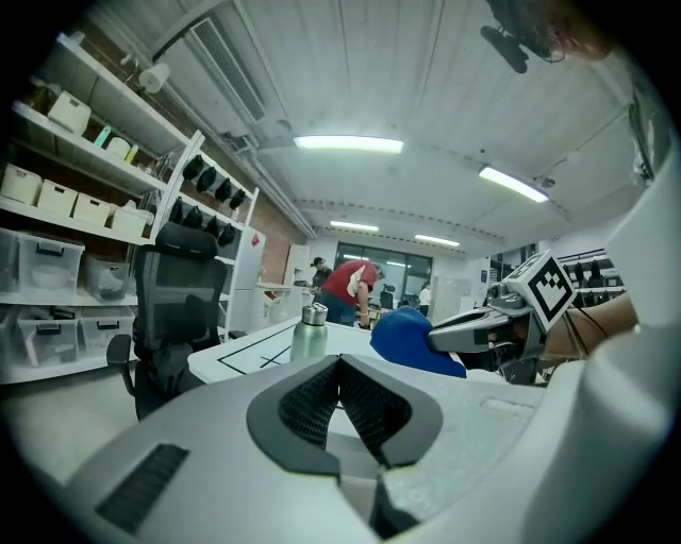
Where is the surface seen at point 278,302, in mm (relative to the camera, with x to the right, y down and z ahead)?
(-1130, 517, 2846)

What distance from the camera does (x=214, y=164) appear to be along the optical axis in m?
1.123

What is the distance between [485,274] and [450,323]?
21.955 ft

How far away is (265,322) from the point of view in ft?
9.004

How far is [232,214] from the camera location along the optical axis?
165.0 cm

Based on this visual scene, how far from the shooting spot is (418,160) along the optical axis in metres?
1.927

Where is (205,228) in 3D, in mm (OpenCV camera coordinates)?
(-1265, -432, 1242)

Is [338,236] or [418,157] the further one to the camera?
[338,236]

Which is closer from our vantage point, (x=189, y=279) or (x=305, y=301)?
(x=189, y=279)

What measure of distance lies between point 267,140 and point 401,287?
4.847m

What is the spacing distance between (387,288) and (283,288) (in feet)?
7.048

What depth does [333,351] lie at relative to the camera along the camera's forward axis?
44.1 centimetres

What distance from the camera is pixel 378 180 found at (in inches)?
103.38

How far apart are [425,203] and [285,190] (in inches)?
124.17

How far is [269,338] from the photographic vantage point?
0.432 meters

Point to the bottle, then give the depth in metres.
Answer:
(310, 333), 0.315 metres

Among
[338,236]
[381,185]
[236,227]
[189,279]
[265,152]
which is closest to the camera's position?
[189,279]

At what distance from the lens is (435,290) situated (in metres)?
4.672
